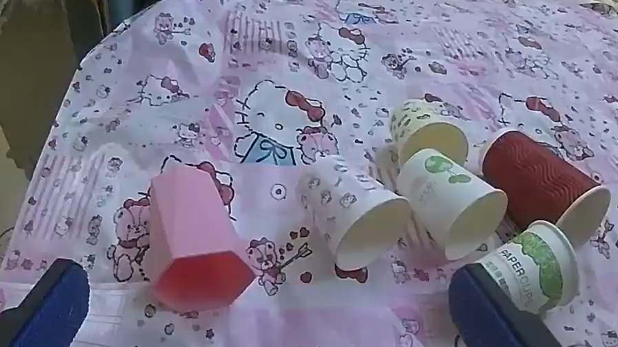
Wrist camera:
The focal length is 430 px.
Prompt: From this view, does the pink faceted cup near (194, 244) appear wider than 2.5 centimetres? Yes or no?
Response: yes

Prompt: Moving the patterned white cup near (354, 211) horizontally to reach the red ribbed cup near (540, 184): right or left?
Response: right

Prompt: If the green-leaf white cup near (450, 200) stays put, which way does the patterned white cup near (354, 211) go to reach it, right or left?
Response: right

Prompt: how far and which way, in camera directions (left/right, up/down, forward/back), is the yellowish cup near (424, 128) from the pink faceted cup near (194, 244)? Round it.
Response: 18 centimetres to the right, 7 centimetres up, 11 centimetres forward

